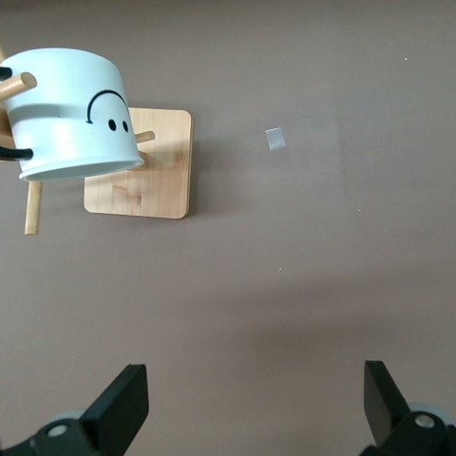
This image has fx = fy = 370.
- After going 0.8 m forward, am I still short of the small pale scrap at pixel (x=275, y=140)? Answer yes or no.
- No
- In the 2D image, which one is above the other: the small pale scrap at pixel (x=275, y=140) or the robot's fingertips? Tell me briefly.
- The small pale scrap at pixel (x=275, y=140) appears above the robot's fingertips in the 2D image.
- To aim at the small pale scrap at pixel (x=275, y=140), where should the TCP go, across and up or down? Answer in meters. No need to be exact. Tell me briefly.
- I'd say 0.00 m to the right and 0.16 m up.
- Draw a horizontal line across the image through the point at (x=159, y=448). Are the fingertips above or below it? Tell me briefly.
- The fingertips appear above the point at (x=159, y=448) in the image.
